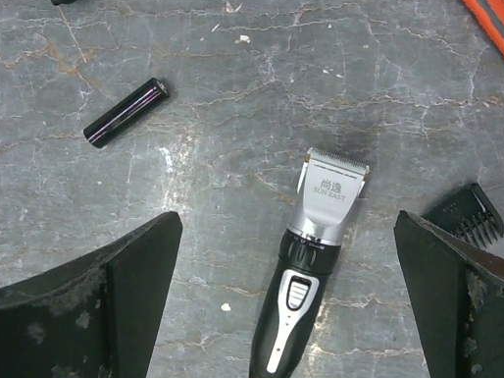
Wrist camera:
Q1. Which way along the image's horizontal axis does the battery need to go to meet the comb? Reply with left or right.
A1. Right.

Q2. Based on the image, should the gripper go right or left to line up with the clipper?
A2. Right.

Q3. To drag the clipper across to the battery, does it go up or down in the image?
A3. Up.

Q4. If the battery were slid to the comb, which way would it move in the image, down or up?
A4. Down.

